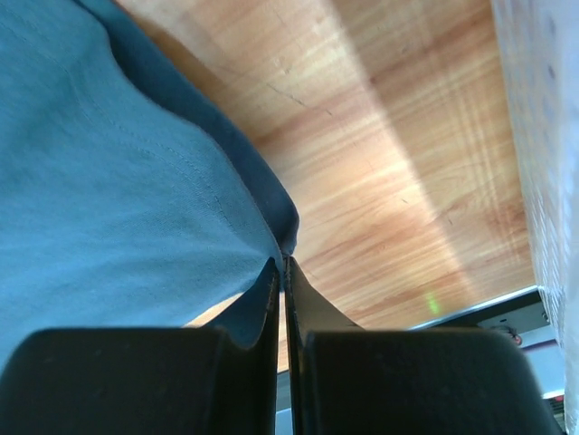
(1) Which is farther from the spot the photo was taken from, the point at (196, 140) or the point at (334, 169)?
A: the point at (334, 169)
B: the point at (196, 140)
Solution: A
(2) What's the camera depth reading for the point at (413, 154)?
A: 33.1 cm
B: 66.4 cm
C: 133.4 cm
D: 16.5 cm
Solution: D
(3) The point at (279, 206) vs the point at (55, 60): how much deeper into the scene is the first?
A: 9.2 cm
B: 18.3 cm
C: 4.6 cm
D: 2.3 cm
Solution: C
